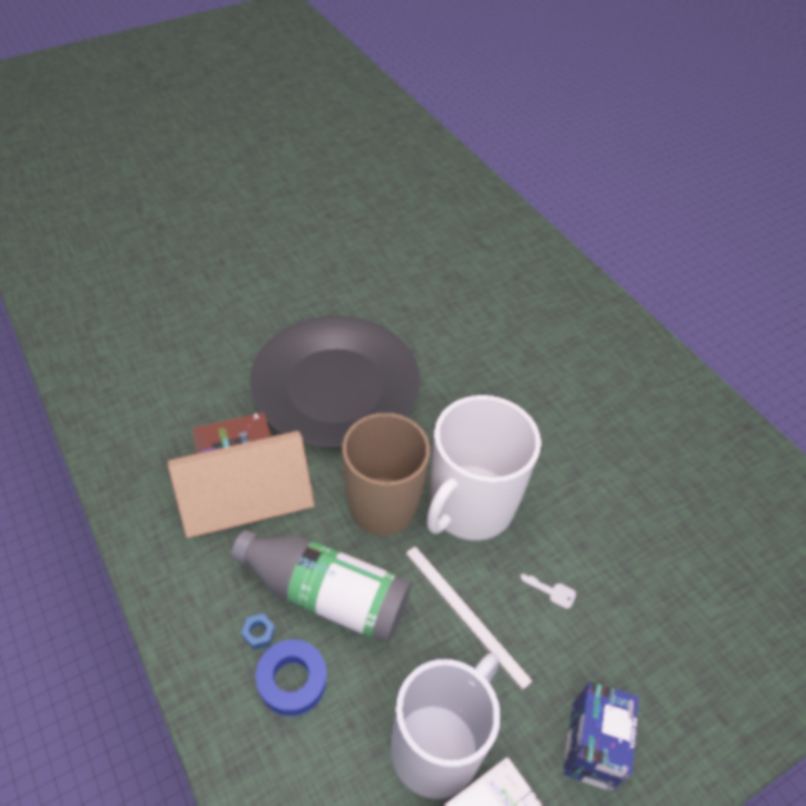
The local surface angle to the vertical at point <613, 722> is 90 deg.
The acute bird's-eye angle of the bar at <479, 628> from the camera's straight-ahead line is 43 deg.
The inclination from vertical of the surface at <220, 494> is 33 deg.
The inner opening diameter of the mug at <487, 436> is 8.9 centimeters.
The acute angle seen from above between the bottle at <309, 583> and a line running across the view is 22 deg.
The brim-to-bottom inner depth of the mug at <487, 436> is 11.3 centimeters.
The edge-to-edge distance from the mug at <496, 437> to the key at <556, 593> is 4.8 centimeters.
